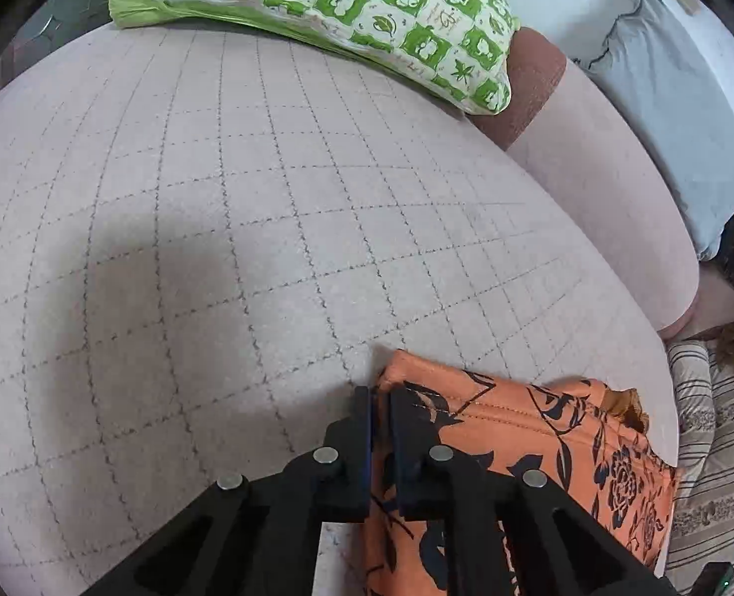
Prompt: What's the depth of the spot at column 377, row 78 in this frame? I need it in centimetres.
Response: 27.2

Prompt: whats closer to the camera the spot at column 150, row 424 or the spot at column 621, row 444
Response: spot at column 150, row 424

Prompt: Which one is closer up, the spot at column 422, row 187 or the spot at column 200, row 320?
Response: spot at column 200, row 320

